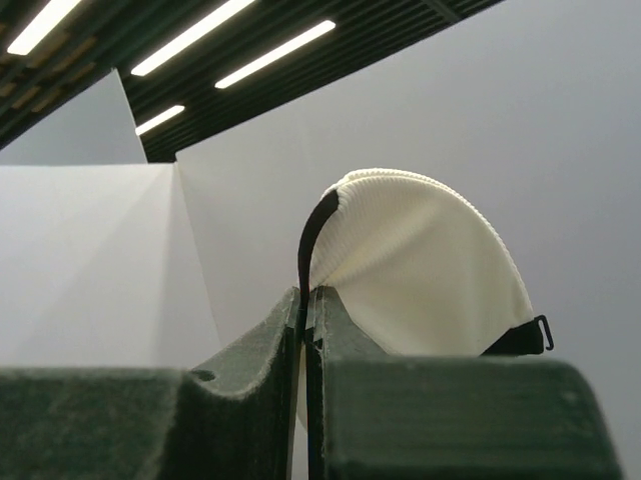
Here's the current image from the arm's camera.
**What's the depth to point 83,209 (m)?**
0.880 m

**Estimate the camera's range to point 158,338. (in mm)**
959 mm

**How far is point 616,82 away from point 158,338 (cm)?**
95.2 cm

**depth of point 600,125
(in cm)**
59.2 cm

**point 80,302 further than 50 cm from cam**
yes

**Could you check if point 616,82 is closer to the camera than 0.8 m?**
yes

